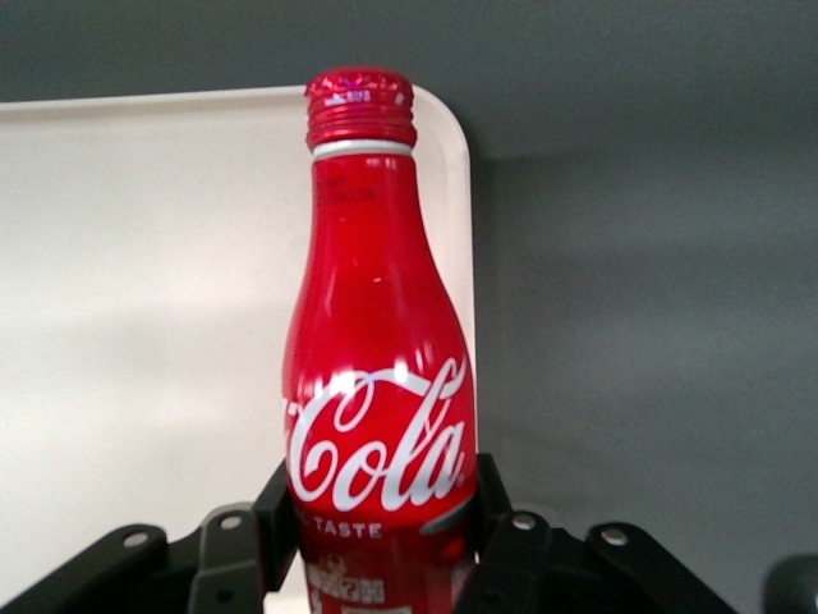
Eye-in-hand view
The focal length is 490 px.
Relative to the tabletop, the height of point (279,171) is 0 cm.
